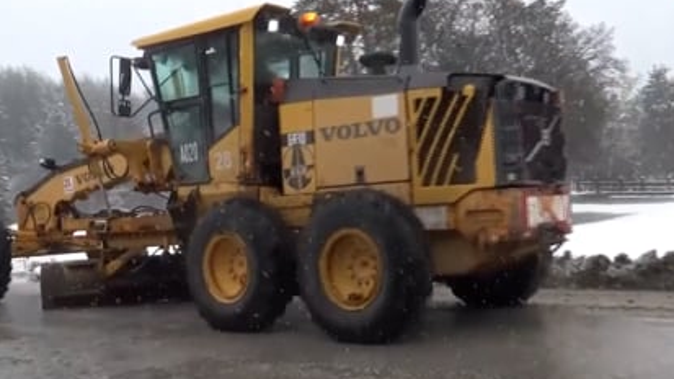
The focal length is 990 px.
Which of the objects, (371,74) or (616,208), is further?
(616,208)

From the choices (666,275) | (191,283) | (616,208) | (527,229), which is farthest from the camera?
(616,208)

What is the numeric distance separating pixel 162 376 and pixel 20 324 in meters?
3.94

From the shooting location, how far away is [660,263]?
38.7 ft

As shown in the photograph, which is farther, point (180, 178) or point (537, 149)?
point (180, 178)

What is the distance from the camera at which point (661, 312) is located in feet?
31.3

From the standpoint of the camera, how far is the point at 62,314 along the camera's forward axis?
1155 cm

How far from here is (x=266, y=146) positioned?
997 cm

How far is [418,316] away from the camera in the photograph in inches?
331

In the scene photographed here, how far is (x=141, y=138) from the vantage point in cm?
1154

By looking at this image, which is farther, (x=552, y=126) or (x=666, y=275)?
(x=666, y=275)

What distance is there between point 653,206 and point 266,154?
3016cm

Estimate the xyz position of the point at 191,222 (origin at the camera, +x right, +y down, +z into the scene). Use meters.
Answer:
(-1.59, 0.37, 10.96)

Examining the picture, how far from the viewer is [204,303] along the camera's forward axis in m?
9.75

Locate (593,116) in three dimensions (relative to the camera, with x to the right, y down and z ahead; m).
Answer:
(10.35, -2.93, 39.25)

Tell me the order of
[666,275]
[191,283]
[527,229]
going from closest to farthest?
[527,229] → [191,283] → [666,275]

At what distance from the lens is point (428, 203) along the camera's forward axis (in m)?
8.62

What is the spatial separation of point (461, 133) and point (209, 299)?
303 centimetres

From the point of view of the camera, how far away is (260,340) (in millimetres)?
9070

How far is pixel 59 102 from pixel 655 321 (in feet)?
241

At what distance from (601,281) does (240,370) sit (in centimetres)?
609

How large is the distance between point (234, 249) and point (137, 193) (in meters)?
2.75

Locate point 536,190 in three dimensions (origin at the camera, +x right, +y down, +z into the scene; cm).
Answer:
(176, 1, 862)
